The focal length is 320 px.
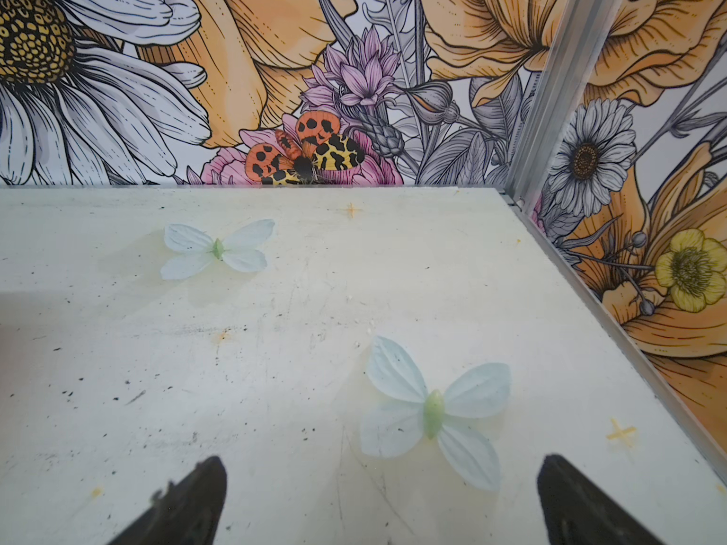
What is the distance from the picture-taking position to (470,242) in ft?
1.099

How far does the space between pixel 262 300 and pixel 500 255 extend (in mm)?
234

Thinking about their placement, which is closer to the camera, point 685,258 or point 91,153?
point 685,258

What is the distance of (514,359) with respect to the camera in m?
0.236

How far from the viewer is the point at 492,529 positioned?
16.0 centimetres

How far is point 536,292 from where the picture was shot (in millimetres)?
286

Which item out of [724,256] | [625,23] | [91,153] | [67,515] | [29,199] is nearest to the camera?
[67,515]

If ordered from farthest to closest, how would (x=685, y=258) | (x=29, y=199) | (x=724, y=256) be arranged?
(x=29, y=199) > (x=685, y=258) > (x=724, y=256)

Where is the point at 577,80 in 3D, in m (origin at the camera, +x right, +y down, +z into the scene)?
(0.261, -0.219, 0.379)

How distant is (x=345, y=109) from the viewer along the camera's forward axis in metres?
0.399

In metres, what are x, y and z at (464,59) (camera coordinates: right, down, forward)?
(0.121, -0.235, 0.379)

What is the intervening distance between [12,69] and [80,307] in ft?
0.860

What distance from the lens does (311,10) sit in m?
0.341

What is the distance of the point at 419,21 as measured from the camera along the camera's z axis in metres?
0.354

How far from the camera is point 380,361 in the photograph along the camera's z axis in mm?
231

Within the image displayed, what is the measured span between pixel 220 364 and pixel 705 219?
0.399 m

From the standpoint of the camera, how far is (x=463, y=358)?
0.235 metres

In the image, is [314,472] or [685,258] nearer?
[314,472]

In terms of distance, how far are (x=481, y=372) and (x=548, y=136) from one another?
0.354 m

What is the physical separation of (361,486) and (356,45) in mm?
393

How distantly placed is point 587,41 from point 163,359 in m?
0.515

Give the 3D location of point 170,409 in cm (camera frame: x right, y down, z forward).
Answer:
(-11.8, 8.0, 20.2)

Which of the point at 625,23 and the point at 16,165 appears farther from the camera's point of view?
the point at 16,165
